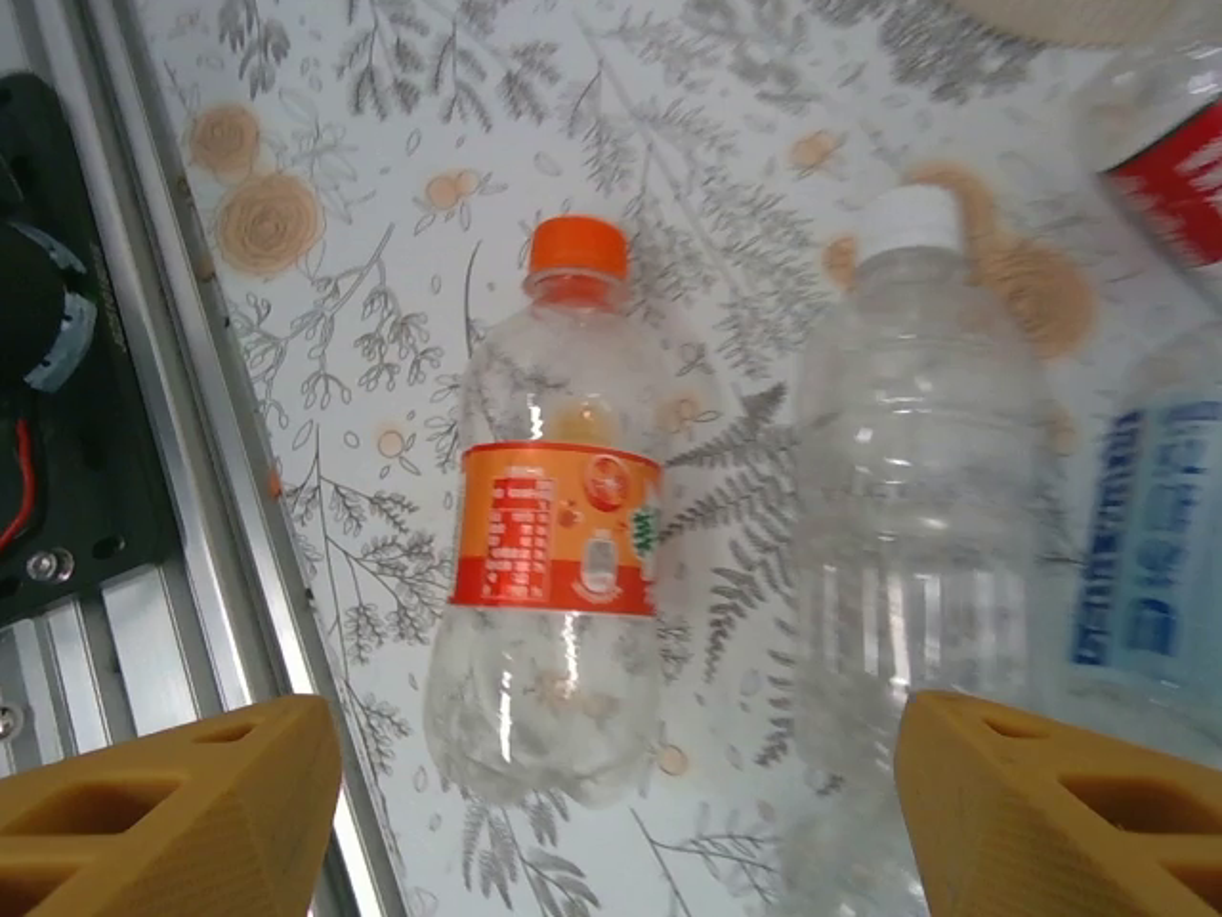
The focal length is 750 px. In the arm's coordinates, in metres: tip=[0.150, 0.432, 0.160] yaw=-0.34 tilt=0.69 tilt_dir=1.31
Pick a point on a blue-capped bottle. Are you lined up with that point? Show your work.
Blue-capped bottle: at (1142, 677)
Going straight down, the gripper lands at: (641, 681)
Gap right in the image ≈ 0.126 m
Gap up in the image ≈ 0.000 m
Image right, in the arm's axes = (cos(yaw), sin(yaw)) = (cos(-0.34), sin(-0.34)) = (0.943, -0.333)
Image up, in the arm's axes = (-sin(yaw), cos(yaw)) = (0.333, 0.943)
Move = gap right × image right + gap up × image up = 0.126 × (0.943, -0.333) + 0.000 × (0.333, 0.943) = (0.119, -0.042) m
New position = tip + move = (0.150, 0.432) + (0.119, -0.042) = (0.269, 0.390) m
Distance to move = √(0.119² + (-0.042)²) = 0.126 m
Lined up (within 0.02 m)? 0.126 ≥ 0.02, so no
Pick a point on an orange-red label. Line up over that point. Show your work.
Orange-red label: at (558, 533)
Going straight down, the gripper lands at: (641, 681)
Gap right in the image ≈ -0.020 m
Gap up in the image ≈ 0.035 m
Image right, in the arm's axes = (cos(yaw), sin(yaw)) = (cos(-0.34), sin(-0.34)) = (0.943, -0.333)
Image up, in the arm's axes = (-sin(yaw), cos(yaw)) = (0.333, 0.943)
Move = gap right × image right + gap up × image up = -0.020 × (0.943, -0.333) + 0.035 × (0.333, 0.943) = (-0.007, 0.040) m
New position = tip + move = (0.150, 0.432) + (-0.007, 0.040) = (0.143, 0.472) m
Distance to move = √((-0.007)² + 0.040²) = 0.041 m
Lined up before the move (within 0.02 m)? 0.041 ≥ 0.02, so no
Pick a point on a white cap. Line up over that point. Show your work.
White cap: at (909, 214)
Going straight down, the gripper lands at: (641, 681)
Gap right in the image ≈ 0.077 m
Gap up in the image ≈ 0.126 m
Image right, in the arm's axes = (cos(yaw), sin(yaw)) = (cos(-0.34), sin(-0.34)) = (0.943, -0.333)
Image up, in the arm's axes = (-sin(yaw), cos(yaw)) = (0.333, 0.943)
Move = gap right × image right + gap up × image up = 0.077 × (0.943, -0.333) + 0.126 × (0.333, 0.943) = (0.115, 0.093) m
New position = tip + move = (0.150, 0.432) + (0.115, 0.093) = (0.265, 0.525) m
Distance to move = √(0.115² + 0.093²) = 0.148 m
Lined up before the move (within 0.02 m)? 0.148 ≥ 0.02, so no
